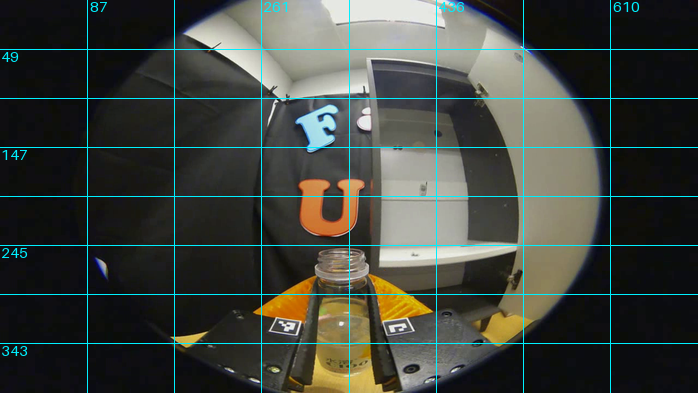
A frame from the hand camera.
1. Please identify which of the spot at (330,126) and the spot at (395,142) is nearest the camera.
The spot at (395,142)
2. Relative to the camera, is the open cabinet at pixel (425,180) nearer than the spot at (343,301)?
No
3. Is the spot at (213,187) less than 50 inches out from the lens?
Yes
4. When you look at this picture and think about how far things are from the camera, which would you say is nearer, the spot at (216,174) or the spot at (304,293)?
The spot at (304,293)
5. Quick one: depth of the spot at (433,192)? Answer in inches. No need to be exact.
21 inches
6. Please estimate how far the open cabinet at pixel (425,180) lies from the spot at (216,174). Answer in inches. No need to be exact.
33 inches
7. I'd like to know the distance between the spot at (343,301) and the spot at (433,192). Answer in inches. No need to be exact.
21 inches
